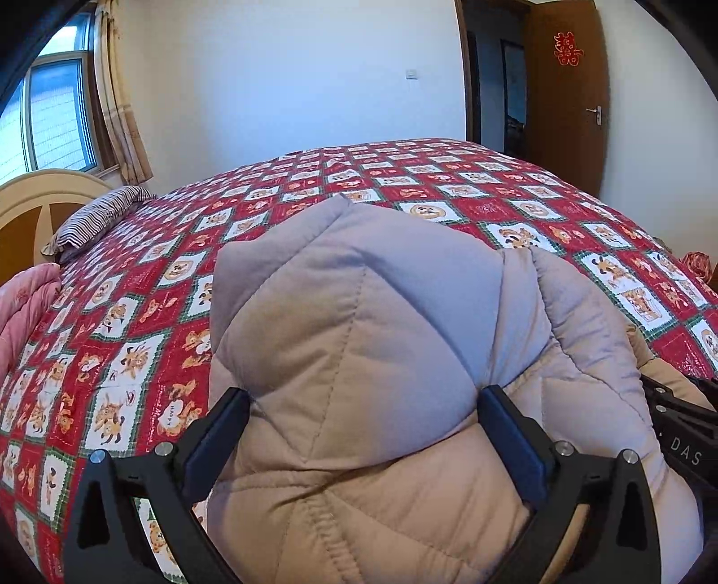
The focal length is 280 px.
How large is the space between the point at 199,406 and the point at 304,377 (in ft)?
0.472

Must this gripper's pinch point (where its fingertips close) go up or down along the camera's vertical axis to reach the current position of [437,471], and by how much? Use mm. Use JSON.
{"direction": "down", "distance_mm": 19}

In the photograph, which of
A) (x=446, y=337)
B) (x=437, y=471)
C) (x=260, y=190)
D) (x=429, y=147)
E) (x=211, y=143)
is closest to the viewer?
(x=437, y=471)

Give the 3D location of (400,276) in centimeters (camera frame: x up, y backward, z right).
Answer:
(1.2, -9.9, 1.4)

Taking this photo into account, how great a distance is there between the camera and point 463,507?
0.065 meters

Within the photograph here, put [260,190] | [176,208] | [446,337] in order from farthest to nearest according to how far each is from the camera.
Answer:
[176,208]
[260,190]
[446,337]

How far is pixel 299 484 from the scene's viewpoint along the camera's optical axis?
0.261ft

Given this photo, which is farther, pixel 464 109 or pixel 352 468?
pixel 464 109

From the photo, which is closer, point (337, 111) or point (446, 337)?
point (446, 337)

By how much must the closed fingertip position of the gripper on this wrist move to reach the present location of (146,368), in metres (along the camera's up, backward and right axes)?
(-0.024, -0.083, -0.218)

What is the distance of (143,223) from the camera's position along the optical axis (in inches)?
26.85

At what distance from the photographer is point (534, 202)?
1.320 ft

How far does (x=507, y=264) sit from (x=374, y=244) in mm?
69

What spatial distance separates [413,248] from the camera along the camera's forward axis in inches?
4.06

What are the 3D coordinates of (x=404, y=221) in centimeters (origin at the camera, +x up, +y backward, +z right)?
(3.7, -11.0, 1.8)

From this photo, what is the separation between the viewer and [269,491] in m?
0.078

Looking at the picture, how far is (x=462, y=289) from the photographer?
0.347 ft

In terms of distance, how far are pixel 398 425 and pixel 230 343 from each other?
7.0cm

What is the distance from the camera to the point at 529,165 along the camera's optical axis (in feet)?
2.090

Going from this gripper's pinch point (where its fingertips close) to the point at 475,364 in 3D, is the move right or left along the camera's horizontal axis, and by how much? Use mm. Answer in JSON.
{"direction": "right", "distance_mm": 46}

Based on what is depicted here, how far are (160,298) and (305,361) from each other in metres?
0.336

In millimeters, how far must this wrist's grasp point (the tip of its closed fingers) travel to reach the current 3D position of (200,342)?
188

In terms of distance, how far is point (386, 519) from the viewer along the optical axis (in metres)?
0.069

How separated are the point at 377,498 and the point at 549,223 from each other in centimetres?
42.7

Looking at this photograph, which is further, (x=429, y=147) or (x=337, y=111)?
(x=337, y=111)

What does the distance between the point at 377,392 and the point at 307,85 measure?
2.146 metres

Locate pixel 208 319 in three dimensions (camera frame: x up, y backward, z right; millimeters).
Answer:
(-10, -260, -161)
